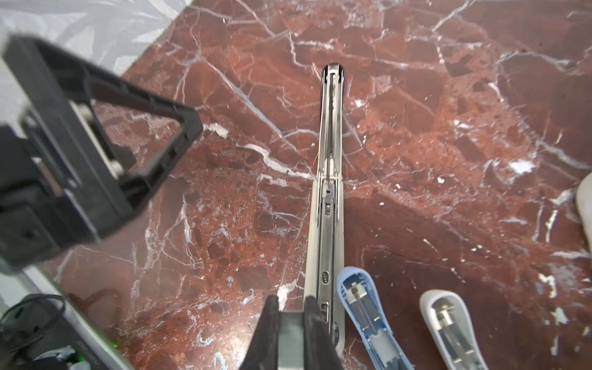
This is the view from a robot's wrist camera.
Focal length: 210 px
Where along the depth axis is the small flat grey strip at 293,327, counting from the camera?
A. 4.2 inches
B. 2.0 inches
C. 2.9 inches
C
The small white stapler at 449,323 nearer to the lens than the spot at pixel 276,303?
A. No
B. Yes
A
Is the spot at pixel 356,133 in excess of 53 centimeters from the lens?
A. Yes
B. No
B
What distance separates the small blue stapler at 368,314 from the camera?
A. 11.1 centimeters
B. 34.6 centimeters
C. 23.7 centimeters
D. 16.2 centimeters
D
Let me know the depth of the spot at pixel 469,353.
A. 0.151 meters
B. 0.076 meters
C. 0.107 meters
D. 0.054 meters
A
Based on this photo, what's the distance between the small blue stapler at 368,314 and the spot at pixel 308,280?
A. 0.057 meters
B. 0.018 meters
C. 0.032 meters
A
